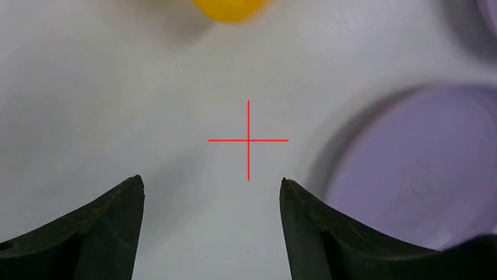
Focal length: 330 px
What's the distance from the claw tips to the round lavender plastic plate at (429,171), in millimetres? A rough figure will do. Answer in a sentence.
The distance separating the round lavender plastic plate at (429,171) from the fingertips is 239 millimetres.
